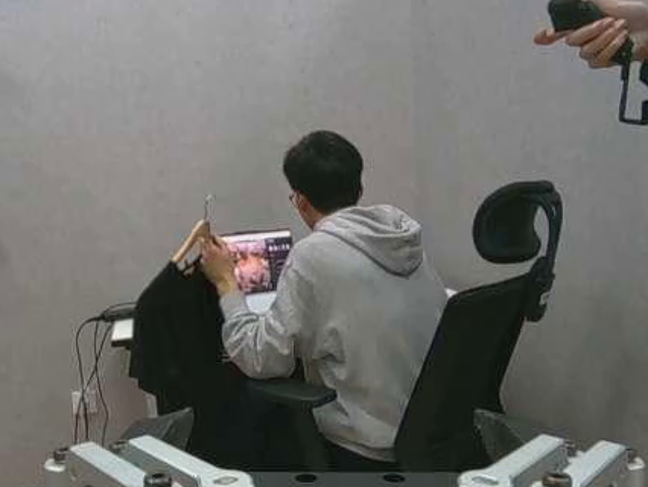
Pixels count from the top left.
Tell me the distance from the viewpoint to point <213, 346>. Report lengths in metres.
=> About 1.55 metres from the camera.
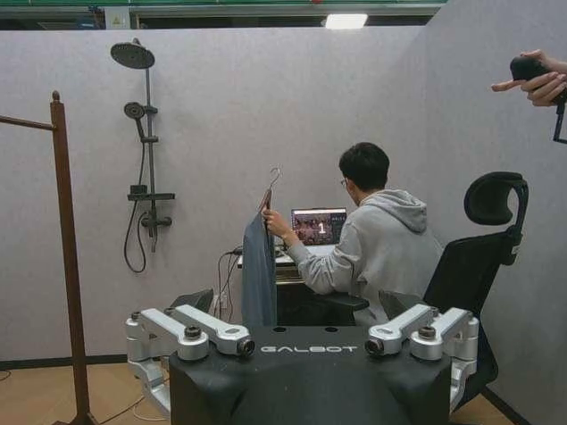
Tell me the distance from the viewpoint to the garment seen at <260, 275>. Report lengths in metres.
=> About 1.23 metres from the camera.
